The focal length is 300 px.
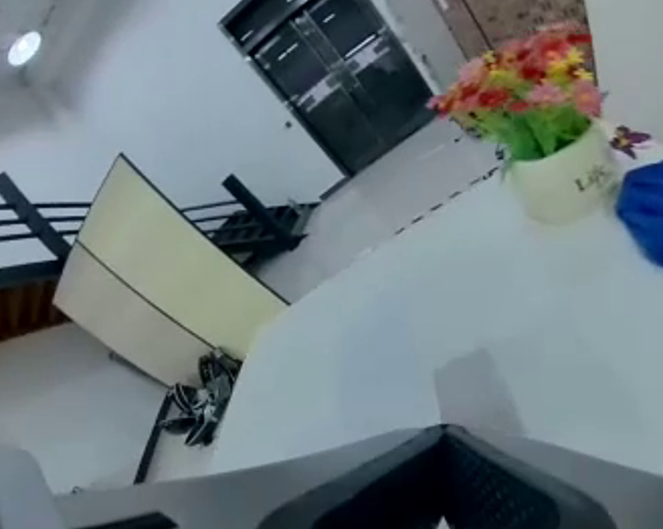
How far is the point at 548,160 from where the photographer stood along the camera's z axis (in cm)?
23.2

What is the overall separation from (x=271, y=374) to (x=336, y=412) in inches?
8.71

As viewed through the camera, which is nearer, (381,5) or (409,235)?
(409,235)

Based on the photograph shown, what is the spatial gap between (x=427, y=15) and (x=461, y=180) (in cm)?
245.8

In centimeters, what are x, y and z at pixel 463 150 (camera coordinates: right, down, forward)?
(125.3, -117.9, 275.3)

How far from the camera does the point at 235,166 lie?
17.405 ft

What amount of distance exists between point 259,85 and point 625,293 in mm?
5455

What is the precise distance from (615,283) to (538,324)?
0.075m

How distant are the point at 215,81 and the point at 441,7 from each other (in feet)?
11.509

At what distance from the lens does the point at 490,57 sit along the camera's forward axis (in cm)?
24.9

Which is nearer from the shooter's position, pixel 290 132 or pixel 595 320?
pixel 595 320

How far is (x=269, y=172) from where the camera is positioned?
5.330m

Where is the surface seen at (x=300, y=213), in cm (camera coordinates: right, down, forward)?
(-54.1, -86.4, 535.2)

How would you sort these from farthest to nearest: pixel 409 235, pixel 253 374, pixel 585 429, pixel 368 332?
1. pixel 253 374
2. pixel 409 235
3. pixel 368 332
4. pixel 585 429

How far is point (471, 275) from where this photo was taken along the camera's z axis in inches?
12.34

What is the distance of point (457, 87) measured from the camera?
27.0 cm

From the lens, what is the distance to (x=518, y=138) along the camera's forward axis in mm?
258

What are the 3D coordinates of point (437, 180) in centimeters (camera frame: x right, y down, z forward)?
(94.2, -79.8, 266.4)

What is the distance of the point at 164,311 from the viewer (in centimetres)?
269.9

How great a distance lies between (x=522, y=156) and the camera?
0.873ft

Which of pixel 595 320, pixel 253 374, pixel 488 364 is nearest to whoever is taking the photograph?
pixel 595 320

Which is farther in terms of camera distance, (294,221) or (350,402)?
(294,221)

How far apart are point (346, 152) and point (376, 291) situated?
5.059 meters
